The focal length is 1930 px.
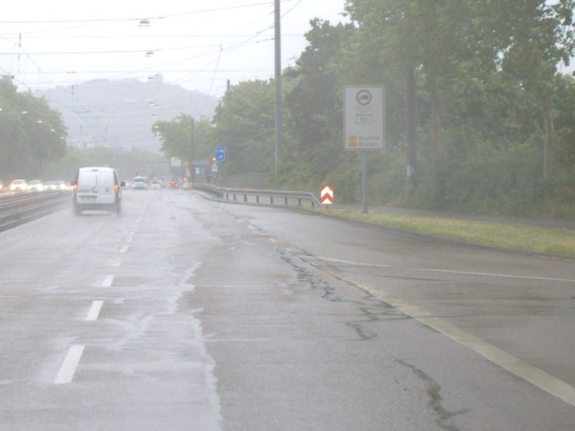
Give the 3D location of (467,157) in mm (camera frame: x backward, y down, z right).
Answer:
(-77175, -2319, 7208)

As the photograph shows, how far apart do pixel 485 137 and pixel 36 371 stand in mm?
64108

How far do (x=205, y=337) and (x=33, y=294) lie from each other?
6.14 meters

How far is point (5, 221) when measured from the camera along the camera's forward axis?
4767 cm

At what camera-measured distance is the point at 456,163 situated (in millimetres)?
77754

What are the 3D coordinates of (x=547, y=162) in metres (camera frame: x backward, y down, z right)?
(-68.23, -1.87, 9.15)

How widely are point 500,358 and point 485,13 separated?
130 ft

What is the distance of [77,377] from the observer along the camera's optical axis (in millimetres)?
14028

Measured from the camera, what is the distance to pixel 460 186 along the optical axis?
254ft

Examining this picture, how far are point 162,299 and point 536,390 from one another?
31.0 ft

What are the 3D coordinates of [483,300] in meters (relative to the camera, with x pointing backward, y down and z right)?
(-22.83, 0.99, 2.31)

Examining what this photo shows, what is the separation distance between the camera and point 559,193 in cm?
6645

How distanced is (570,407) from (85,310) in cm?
889

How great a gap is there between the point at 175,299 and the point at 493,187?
169ft

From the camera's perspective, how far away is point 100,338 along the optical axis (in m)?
17.4

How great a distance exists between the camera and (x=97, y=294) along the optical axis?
23.5 metres

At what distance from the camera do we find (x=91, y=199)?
69759 millimetres

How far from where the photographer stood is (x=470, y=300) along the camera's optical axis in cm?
2286
